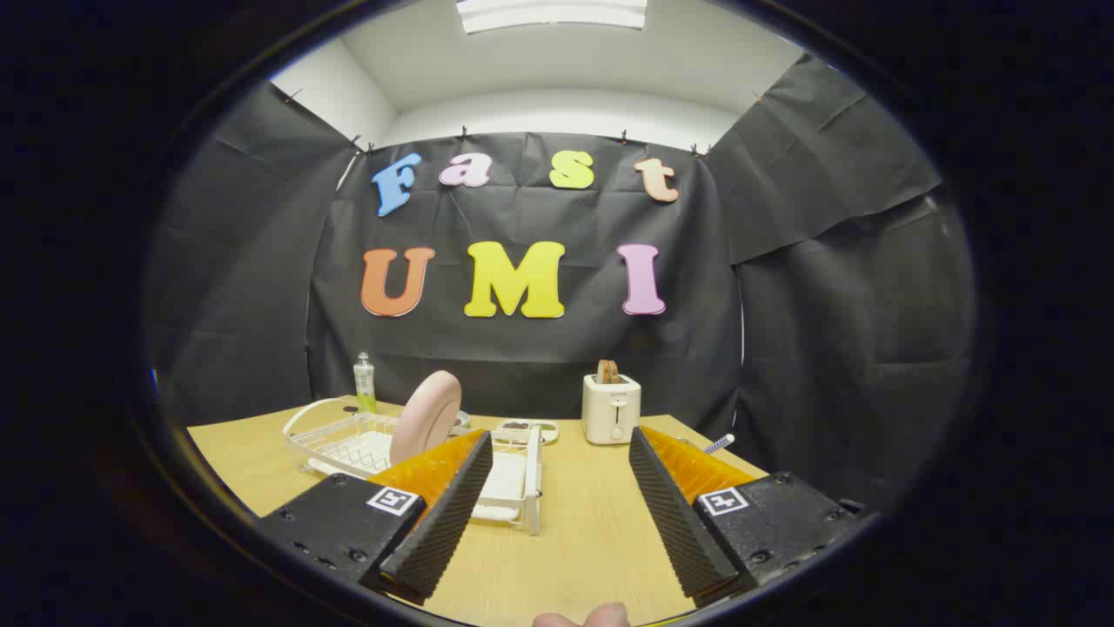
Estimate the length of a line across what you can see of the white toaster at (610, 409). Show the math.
True size ≈ 13.3 cm
Edge pixels: (582, 409), (640, 409)
Size in pixels = 640 - 582 = 58 px
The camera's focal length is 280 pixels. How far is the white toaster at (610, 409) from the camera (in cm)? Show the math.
Depth = focal length × true size / size in pixels = 280 × 13.3 / 58 = 64.2 cm
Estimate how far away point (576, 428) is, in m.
0.709
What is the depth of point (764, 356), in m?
0.843
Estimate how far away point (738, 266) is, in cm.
98.7
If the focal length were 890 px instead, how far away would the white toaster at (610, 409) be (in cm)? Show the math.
Depth = focal length × true size / size in pixels = 890 × 13.3 / 58 = 204.1 cm
